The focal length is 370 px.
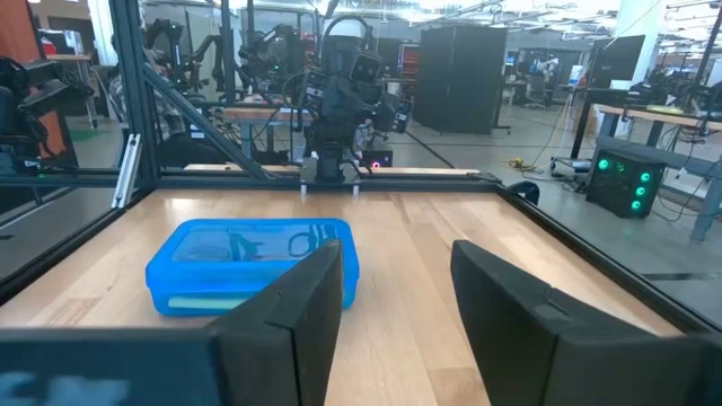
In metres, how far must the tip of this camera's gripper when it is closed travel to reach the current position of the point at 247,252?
0.37

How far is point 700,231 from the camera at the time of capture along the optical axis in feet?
7.63

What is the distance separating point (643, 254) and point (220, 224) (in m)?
2.50

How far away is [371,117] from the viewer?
1.951 feet

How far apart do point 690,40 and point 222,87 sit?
3.80 meters

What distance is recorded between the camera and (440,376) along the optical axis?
0.32 m

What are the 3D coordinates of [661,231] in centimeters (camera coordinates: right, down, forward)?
(204.3, 19.3, 243.2)

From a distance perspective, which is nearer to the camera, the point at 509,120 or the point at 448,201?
the point at 448,201

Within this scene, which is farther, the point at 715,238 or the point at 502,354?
the point at 715,238

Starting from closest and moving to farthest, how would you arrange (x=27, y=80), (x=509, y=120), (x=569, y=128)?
(x=27, y=80), (x=569, y=128), (x=509, y=120)

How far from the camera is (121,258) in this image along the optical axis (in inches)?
18.79

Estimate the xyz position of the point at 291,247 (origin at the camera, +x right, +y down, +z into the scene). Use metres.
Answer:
(-0.081, 0.055, 0.455)

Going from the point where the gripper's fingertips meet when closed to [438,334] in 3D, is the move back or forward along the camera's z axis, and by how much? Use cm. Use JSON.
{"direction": "forward", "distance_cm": 26.0}

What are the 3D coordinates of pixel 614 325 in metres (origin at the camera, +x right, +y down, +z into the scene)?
(0.044, 0.021, 0.061)

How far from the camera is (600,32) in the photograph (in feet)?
13.26

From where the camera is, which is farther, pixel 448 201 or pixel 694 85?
pixel 694 85

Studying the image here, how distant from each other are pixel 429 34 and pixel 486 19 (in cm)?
70.3

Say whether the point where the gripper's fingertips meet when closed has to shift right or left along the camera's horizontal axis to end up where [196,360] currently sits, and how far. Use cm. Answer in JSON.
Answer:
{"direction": "left", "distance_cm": 2.6}

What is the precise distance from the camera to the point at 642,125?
3.01 m

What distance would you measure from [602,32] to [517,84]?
0.99m

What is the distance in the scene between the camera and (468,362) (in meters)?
0.33

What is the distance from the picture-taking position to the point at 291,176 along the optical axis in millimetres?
750

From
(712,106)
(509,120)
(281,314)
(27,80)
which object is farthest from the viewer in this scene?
(509,120)

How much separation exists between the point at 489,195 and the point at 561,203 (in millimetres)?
2488

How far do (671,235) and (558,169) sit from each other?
1.19 m

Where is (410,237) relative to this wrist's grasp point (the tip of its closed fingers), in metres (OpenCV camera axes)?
(0.074, 0.036, 0.472)

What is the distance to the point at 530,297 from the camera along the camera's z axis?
72 mm
